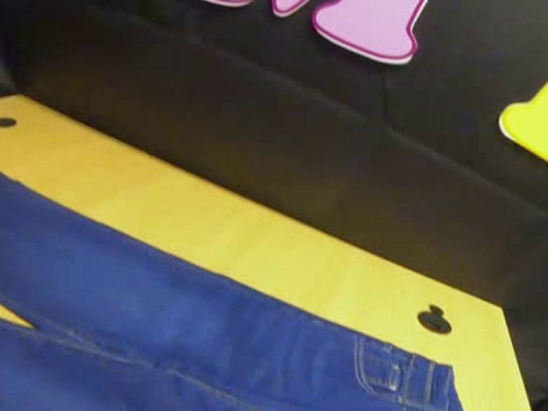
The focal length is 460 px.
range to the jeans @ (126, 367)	0.345 meters.
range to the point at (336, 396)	0.383 meters.
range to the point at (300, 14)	0.543 meters.
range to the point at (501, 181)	0.573 meters.
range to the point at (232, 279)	0.525 meters.
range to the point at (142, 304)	0.429 meters.
